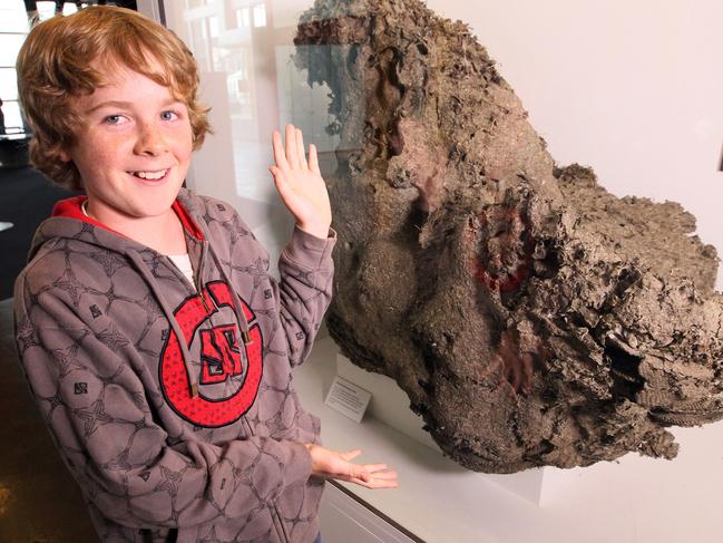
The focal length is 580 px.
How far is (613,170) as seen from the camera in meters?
1.35

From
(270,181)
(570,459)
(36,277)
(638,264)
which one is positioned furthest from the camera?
(270,181)

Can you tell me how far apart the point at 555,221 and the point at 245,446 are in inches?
22.9

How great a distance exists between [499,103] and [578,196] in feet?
0.90

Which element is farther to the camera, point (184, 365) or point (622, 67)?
point (622, 67)

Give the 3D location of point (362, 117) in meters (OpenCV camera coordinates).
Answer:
(0.00, -0.36, 1.37)

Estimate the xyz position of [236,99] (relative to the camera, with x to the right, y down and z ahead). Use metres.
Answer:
(-0.36, -0.49, 1.66)

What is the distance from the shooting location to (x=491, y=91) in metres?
1.25

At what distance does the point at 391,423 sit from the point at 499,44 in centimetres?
102

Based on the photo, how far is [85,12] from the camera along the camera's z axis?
0.73 meters

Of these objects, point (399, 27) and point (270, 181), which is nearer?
point (399, 27)

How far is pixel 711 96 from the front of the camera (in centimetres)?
116

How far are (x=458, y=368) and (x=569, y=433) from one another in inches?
9.4

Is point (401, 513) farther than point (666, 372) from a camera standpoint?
Yes

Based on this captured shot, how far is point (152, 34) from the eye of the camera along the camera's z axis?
0.74 m

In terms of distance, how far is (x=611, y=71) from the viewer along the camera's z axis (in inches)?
50.3

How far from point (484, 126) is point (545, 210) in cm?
35

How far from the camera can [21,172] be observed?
1616 mm

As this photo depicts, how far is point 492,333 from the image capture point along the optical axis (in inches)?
42.2

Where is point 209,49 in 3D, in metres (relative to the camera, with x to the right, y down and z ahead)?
(-0.42, -0.62, 1.62)

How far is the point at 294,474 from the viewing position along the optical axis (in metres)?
0.85

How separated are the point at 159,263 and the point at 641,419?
0.81 m

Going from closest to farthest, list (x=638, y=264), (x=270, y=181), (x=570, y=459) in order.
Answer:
(x=638, y=264)
(x=570, y=459)
(x=270, y=181)
